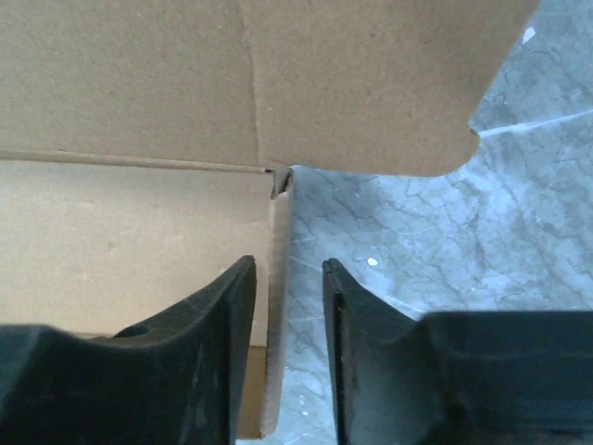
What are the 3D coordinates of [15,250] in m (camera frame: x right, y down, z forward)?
(-0.129, 0.014, 0.161)

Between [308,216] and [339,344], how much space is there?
2.77 inches

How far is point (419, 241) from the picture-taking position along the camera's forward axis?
0.16m

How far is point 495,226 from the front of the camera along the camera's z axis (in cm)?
15.9

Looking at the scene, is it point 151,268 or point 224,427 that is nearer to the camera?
point 224,427

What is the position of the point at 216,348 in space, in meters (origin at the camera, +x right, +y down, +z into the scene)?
(-0.021, 0.030, 0.086)

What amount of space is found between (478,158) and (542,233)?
0.151 feet

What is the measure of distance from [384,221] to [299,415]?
0.390 ft

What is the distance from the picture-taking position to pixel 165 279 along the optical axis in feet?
0.54

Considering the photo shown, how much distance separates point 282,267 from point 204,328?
0.08 metres

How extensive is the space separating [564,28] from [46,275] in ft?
0.78

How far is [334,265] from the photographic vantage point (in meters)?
0.13

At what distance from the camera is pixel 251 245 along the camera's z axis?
0.514ft

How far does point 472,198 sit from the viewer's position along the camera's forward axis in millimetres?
156

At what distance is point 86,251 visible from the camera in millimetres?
160

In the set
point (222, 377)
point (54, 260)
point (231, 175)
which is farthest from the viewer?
point (54, 260)

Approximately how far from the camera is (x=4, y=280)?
167 mm

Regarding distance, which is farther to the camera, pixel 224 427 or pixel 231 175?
pixel 231 175

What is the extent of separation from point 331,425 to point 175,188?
15.2 centimetres

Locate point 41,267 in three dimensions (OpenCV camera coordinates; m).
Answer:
(-0.119, 0.022, 0.164)

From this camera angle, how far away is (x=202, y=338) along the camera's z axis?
7.6 centimetres

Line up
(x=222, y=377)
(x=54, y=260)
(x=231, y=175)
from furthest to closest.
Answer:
1. (x=54, y=260)
2. (x=231, y=175)
3. (x=222, y=377)

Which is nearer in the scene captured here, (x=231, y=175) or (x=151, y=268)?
(x=231, y=175)
